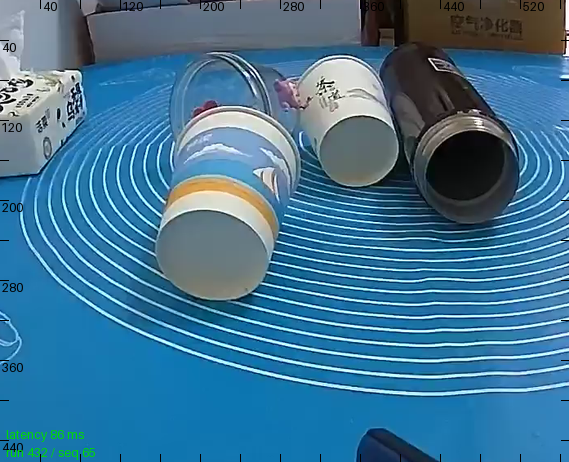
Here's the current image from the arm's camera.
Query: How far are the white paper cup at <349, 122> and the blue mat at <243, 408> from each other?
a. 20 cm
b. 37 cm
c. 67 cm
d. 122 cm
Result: a. 20 cm
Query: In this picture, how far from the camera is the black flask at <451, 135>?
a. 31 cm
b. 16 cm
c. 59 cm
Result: a. 31 cm
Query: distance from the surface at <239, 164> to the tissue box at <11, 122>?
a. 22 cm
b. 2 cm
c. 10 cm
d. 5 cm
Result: a. 22 cm
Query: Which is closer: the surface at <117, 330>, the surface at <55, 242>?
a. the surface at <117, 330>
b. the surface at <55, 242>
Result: a. the surface at <117, 330>
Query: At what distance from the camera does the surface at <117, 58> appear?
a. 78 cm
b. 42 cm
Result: a. 78 cm
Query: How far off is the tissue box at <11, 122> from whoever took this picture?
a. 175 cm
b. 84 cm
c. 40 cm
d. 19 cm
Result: c. 40 cm
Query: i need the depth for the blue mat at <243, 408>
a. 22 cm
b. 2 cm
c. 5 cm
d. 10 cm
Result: a. 22 cm
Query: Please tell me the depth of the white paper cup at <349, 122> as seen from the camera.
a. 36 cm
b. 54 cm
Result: a. 36 cm
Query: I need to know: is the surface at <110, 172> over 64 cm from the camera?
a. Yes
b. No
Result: b. No
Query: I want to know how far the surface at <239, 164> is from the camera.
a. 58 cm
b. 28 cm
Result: b. 28 cm
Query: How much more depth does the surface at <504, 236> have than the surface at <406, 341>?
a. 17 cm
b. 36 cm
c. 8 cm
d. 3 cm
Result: c. 8 cm
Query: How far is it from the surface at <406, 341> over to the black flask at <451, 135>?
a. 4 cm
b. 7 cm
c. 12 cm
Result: c. 12 cm
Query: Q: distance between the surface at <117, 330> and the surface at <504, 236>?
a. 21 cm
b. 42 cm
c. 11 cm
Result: a. 21 cm
